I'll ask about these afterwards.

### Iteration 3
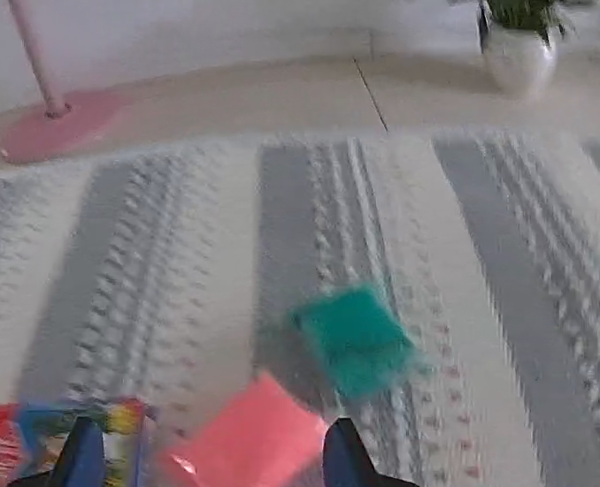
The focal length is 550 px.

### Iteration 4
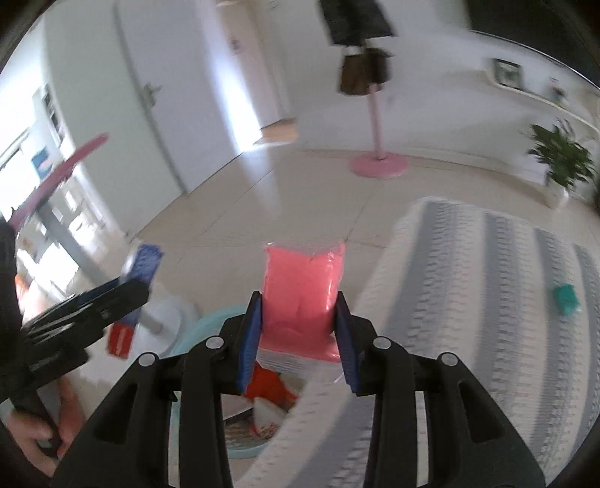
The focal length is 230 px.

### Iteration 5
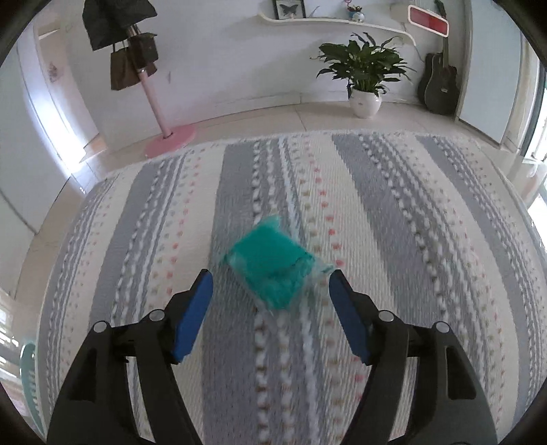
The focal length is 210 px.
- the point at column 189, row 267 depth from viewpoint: 15 centimeters
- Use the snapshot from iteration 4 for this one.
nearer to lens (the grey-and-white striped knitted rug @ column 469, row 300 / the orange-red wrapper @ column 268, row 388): The grey-and-white striped knitted rug
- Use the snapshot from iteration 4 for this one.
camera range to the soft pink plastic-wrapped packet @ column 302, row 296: 11 centimeters
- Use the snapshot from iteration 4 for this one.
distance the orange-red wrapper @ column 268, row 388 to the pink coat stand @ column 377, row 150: 136 centimeters
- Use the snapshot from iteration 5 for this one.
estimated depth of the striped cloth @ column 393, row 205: 16 centimeters
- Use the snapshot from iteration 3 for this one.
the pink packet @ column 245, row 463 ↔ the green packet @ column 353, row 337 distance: 8 centimeters
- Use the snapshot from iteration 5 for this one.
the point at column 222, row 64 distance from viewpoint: 100 centimeters
